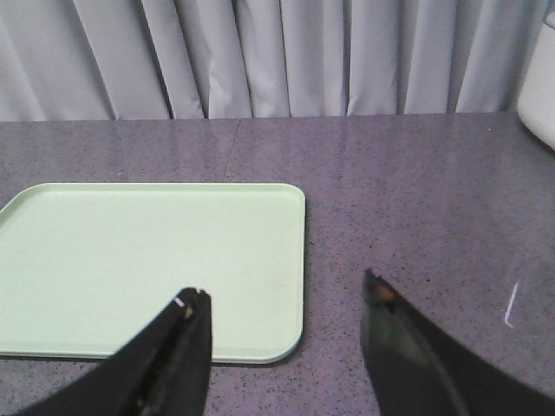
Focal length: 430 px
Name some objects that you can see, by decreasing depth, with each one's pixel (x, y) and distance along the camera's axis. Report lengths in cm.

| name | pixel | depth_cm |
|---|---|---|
| gray curtain | [60, 59] | 73.5 |
| white cylindrical object | [536, 102] | 61.1 |
| light green tray | [84, 268] | 45.3 |

